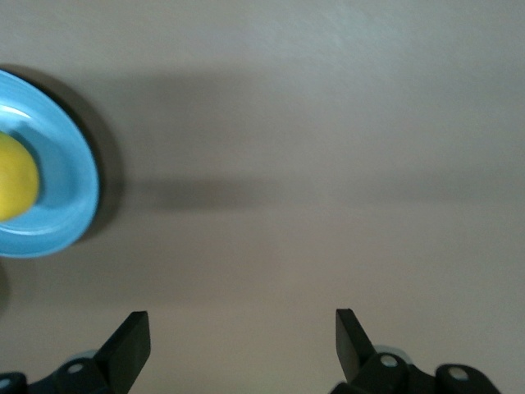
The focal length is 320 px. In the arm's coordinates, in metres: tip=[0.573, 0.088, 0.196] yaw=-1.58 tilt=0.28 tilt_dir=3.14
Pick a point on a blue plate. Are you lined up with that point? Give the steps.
Blue plate: pixel (57, 221)
Spot straight below the gripper: (252, 184)
Error right in the picture ≈ -0.215 m
Error up in the picture ≈ -0.036 m
Picture right, in the arm's axes = (cos(yaw), sin(yaw)) = (cos(-1.58), sin(-1.58)) = (-0.009, -1.000)
Picture up, in the arm's axes = (-sin(yaw), cos(yaw)) = (1.000, -0.009)
Move = error right × picture right + error up × picture up = -0.215 × (-0.009, -1.000) + (-0.036) × (1.000, -0.009) = (-0.034, 0.215) m
New position = tip + move = (0.573, 0.088) + (-0.034, 0.215) = (0.539, 0.303) m
Length of the move = √((-0.034)² + 0.215²) = 0.218 m
Lined up (within 0.02 m)? 0.218 ≥ 0.02, so no
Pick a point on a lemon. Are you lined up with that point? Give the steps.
Lemon: pixel (19, 171)
Spot straight below the gripper: (252, 184)
Error right in the picture ≈ -0.216 m
Error up in the picture ≈ 0.030 m
Picture right, in the arm's axes = (cos(yaw), sin(yaw)) = (cos(-1.58), sin(-1.58)) = (-0.009, -1.000)
Picture up, in the arm's axes = (-sin(yaw), cos(yaw)) = (1.000, -0.009)
Move = error right × picture right + error up × picture up = -0.216 × (-0.009, -1.000) + 0.030 × (1.000, -0.009) = (0.032, 0.216) m
New position = tip + move = (0.573, 0.088) + (0.032, 0.216) = (0.605, 0.304) m
Length of the move = √(0.032² + 0.216²) = 0.218 m
Lined up (within 0.02 m)? 0.218 ≥ 0.02, so no
